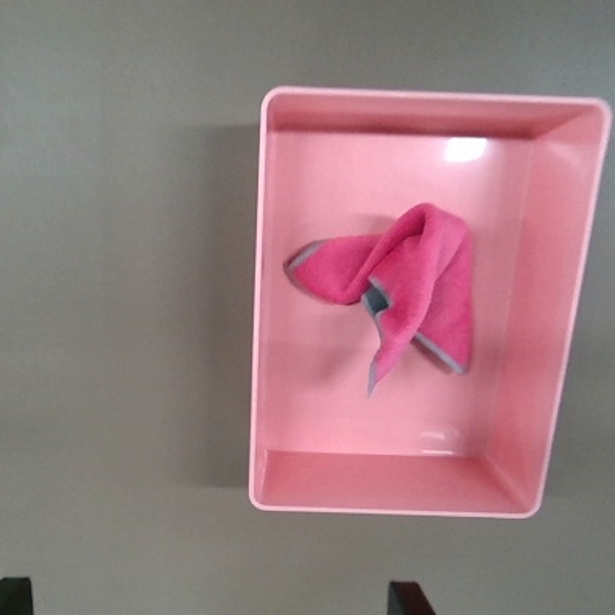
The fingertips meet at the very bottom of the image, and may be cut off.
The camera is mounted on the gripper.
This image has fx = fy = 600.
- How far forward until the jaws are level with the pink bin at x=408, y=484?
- 14.3 inches.
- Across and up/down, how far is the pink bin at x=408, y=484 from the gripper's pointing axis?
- 5.9 inches to the right and 3.1 inches down.
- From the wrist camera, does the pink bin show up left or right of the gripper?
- Right.
